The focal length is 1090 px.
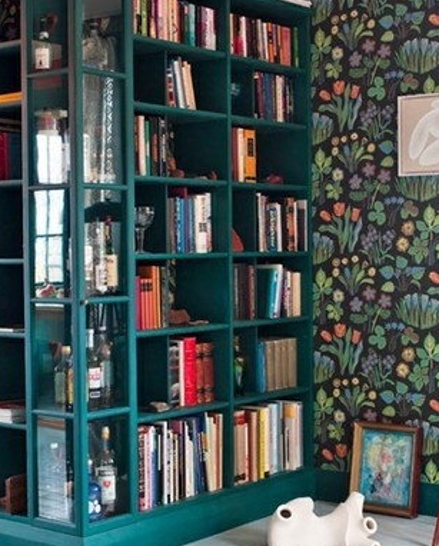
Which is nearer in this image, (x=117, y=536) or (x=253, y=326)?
(x=117, y=536)

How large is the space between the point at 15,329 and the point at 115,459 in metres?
0.72

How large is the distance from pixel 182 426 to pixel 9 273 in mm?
1062

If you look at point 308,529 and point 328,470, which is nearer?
point 308,529

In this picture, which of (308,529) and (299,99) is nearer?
(308,529)

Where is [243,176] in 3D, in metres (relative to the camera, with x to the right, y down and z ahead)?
(0.12, -0.47, 5.35)

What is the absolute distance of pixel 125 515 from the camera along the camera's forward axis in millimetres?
4660

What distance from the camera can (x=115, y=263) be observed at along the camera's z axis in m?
4.62

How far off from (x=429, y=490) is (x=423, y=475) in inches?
3.1

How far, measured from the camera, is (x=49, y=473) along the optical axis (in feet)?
15.1

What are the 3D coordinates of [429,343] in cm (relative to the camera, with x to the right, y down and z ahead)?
(102, 34, 533)

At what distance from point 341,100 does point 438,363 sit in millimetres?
1424

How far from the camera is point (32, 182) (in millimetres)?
4588

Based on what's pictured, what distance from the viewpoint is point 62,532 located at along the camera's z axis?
14.9 feet

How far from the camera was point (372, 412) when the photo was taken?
5.54 meters

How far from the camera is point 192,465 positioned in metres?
5.02

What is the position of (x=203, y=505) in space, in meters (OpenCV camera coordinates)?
(-0.07, 1.07, 5.06)

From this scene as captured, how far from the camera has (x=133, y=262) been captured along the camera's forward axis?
4657 millimetres

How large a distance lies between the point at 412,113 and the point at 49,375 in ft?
7.17

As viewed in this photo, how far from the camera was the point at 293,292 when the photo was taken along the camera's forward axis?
18.6ft

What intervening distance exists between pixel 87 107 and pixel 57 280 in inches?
28.7
